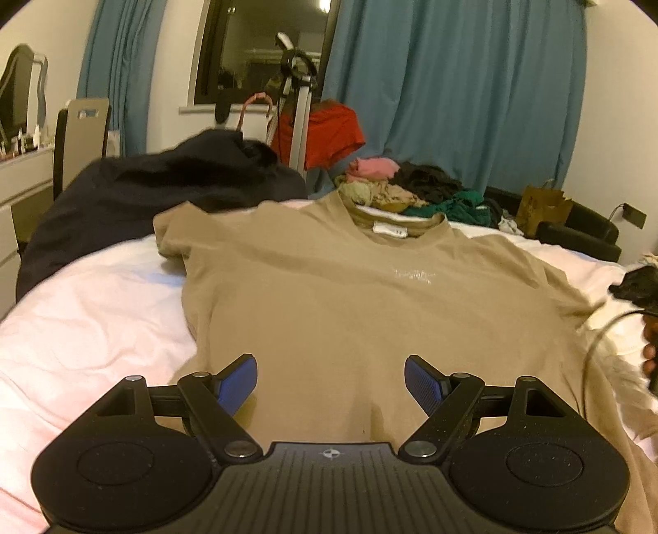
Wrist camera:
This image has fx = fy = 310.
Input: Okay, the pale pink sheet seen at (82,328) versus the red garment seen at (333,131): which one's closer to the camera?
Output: the pale pink sheet
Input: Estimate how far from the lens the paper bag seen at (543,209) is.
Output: approximately 130.0 cm
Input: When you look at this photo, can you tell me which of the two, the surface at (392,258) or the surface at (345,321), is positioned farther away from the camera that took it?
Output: the surface at (392,258)
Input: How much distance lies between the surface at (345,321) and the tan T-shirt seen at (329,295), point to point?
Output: approximately 3.7 cm
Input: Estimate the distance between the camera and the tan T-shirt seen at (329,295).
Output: approximately 30.3 cm
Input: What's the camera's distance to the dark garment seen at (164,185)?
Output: approximately 39.2 cm
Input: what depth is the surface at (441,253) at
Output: approximately 45.1 cm
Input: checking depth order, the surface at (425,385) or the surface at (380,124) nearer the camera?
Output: the surface at (425,385)
